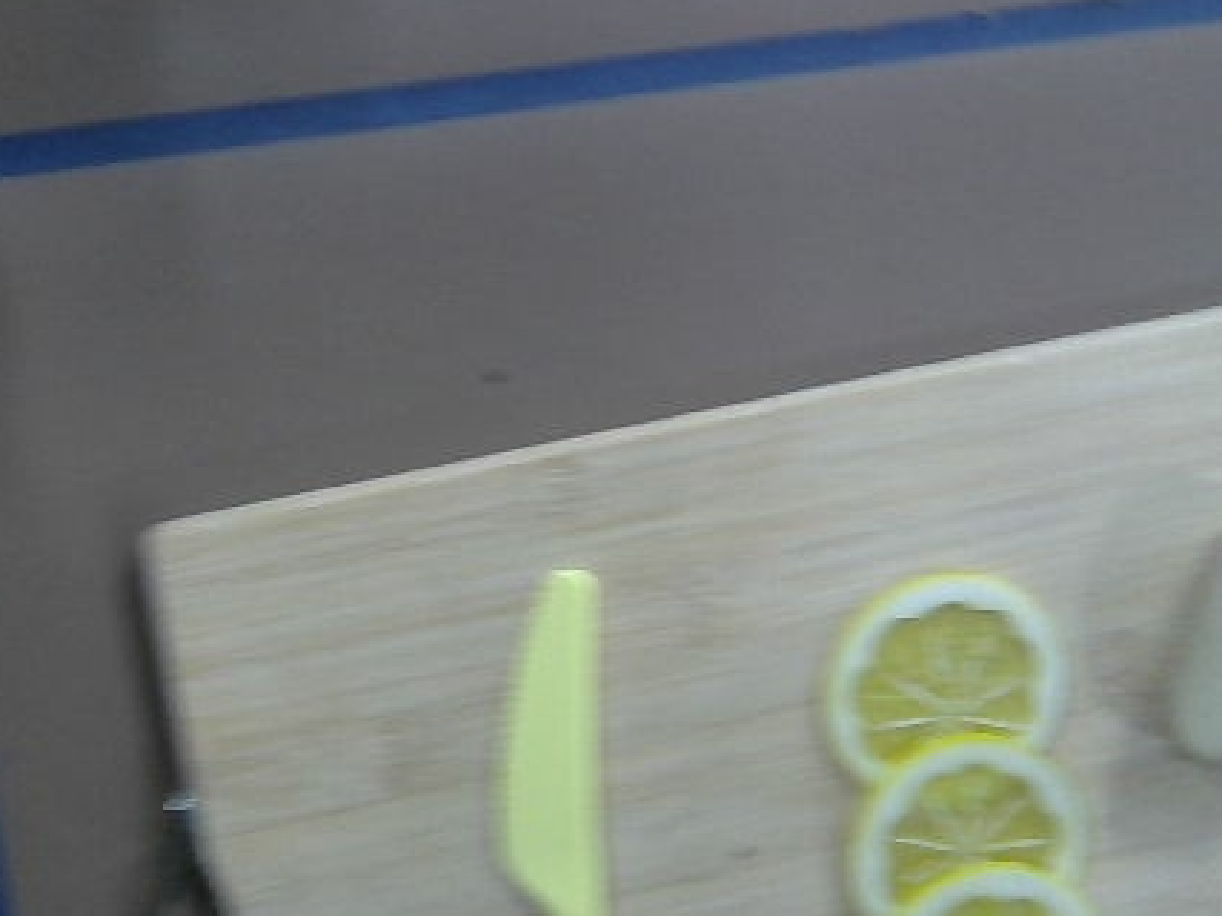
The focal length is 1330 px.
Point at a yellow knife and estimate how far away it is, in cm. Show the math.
Location: (556, 860)
Opposite edges: (508, 869), (605, 861)
Apparent size = sqrt((605 - 508)**2 + (869 - 861)**2) = 97 px
Actual size ~ 2.3 cm
Distance = focal length * actual size / apparent size = 1330 * 2.3 / 97 = 31.5 cm
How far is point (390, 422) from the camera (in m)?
0.321
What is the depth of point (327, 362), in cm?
31.9
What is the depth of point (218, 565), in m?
0.308
